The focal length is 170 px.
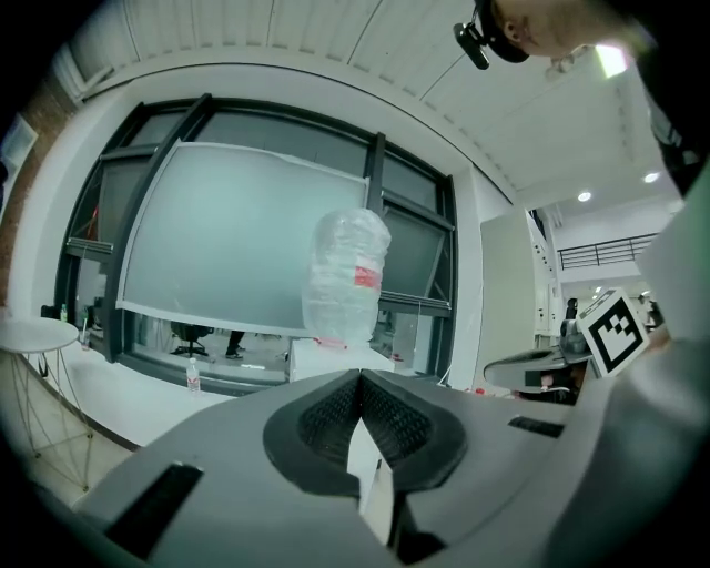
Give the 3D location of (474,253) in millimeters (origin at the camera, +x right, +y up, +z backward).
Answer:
(1025, 273, -1289)

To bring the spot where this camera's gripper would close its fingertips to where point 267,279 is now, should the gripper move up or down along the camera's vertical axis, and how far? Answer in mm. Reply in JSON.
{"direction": "up", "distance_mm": 87}

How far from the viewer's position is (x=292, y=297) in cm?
100.8

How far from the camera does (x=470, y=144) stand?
133.3 cm

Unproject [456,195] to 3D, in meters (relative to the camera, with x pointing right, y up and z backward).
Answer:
(1.063, 0.955, -1.526)

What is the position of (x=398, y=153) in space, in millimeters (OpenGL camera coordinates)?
(419, 1329, -1421)

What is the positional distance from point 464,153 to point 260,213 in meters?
2.042

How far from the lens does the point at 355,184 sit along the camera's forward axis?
1.230 m

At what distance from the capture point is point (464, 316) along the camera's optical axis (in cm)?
128.7

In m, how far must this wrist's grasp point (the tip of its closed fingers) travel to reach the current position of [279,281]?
1.005

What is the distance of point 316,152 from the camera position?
1.171 m

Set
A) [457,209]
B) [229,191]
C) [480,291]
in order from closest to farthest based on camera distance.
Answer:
[229,191], [480,291], [457,209]

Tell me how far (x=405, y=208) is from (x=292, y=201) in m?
0.879

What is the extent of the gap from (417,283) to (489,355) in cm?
83.2

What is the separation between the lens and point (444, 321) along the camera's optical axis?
1.456 meters

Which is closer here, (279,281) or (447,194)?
(279,281)

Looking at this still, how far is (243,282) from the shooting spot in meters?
0.898

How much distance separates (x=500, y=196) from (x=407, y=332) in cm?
213.3

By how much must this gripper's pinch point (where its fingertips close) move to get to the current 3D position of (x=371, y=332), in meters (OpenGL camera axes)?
(0.037, -0.104, -0.427)

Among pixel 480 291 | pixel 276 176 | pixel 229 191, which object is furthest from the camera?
pixel 480 291

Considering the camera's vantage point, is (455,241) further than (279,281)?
Yes

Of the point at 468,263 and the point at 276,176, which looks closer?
the point at 276,176

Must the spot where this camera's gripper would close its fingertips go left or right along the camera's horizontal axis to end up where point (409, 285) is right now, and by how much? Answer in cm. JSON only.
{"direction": "right", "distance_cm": 44.1}

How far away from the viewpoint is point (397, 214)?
1.349 metres

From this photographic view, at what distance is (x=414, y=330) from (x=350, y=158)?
5.767ft

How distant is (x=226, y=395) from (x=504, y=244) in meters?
2.148

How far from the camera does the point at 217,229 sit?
840mm
